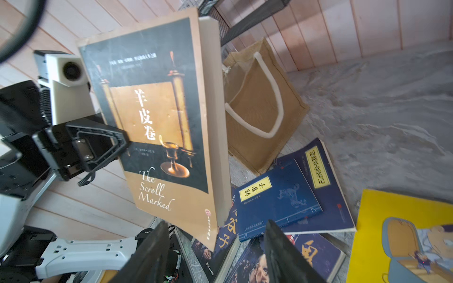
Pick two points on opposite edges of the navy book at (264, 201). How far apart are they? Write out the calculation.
Actual span ≈ 18.5 cm
Edge pixels: (237, 211), (308, 185)
Apparent span = √((308 − 237)² + (211 − 185)²) = 76 px
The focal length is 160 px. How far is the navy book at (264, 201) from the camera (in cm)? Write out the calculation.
Distance from the camera = focal length × actual span / apparent span = 160 × 18.5 / 76 = 38.9 cm
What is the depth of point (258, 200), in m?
0.398
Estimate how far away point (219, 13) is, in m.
0.619
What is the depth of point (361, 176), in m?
0.302
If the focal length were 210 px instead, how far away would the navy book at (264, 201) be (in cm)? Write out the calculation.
Distance from the camera = focal length × actual span / apparent span = 210 × 18.5 / 76 = 51.1 cm
